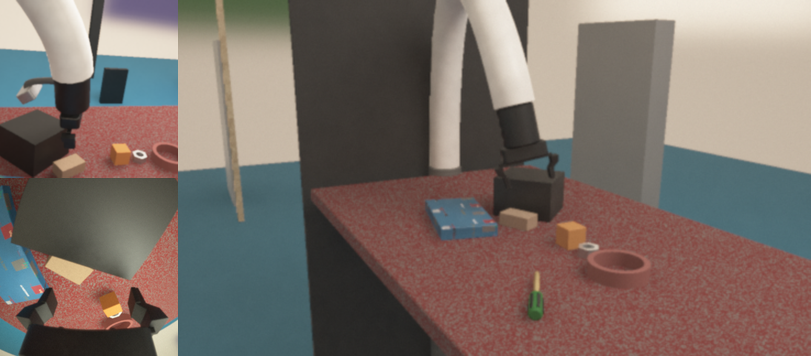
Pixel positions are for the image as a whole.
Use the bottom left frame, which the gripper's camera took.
Looking down the gripper's axis, the fingertips are behind the roll of tape by 0.10 m.
The left-right offset of the roll of tape with respect to the end effector is 0.06 m to the right.
